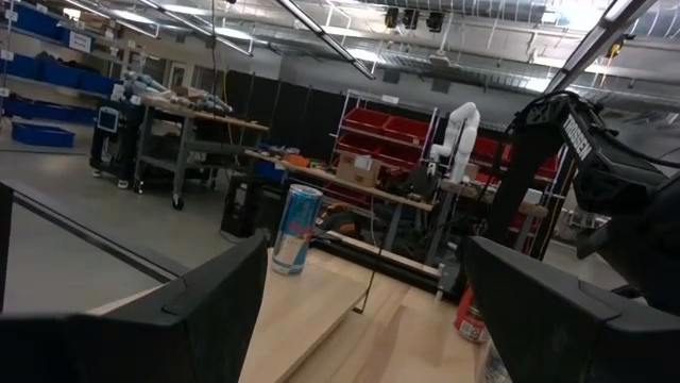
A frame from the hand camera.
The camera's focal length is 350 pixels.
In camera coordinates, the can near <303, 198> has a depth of 52.2 cm.
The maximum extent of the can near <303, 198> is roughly 14.0 cm.
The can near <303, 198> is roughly 5.1 cm across.
